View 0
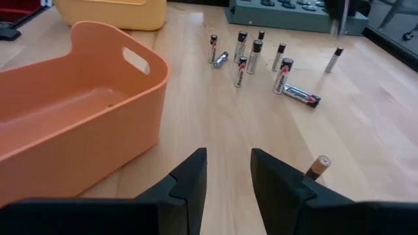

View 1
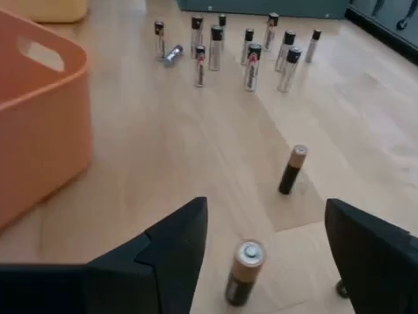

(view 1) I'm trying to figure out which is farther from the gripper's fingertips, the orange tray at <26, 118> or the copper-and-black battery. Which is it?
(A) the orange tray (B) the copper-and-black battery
(A) the orange tray
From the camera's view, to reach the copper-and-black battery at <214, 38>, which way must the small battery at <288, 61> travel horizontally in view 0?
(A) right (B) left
(B) left
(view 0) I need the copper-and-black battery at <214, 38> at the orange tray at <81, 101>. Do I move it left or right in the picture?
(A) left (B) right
(A) left
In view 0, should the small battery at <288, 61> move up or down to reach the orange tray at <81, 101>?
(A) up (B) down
(B) down
